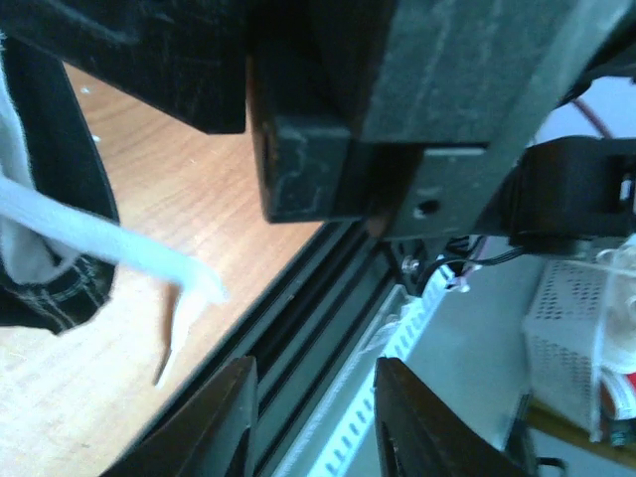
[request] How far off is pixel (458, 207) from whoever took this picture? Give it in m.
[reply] about 0.049 m
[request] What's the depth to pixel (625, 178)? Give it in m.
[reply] about 0.251 m
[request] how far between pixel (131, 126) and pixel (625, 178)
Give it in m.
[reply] about 0.295 m
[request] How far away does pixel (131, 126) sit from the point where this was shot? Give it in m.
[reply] about 0.167 m
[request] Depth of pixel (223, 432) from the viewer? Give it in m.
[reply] about 0.069 m
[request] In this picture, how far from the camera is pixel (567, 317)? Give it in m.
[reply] about 0.567 m
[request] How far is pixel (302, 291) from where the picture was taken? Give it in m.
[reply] about 0.260 m
